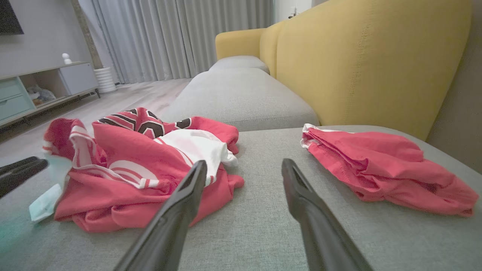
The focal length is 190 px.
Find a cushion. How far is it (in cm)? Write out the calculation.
Pixel: (236, 96)
Endpoints: (174, 101), (300, 98)
Size in pixels = sqrt((300 - 174)^2 + (101 - 98)^2) = 126 px
Actual size: about 50.5 cm
Depth = focal length * actual size / size in pixels = 190 * 50.5 / 126 = 76.2 cm
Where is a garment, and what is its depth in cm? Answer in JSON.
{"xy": [374, 160], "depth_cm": 19.5}
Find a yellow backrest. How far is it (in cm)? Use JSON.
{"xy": [370, 52], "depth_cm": 44.2}
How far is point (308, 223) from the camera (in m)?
0.071
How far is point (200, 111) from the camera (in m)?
0.623
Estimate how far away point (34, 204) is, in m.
0.233
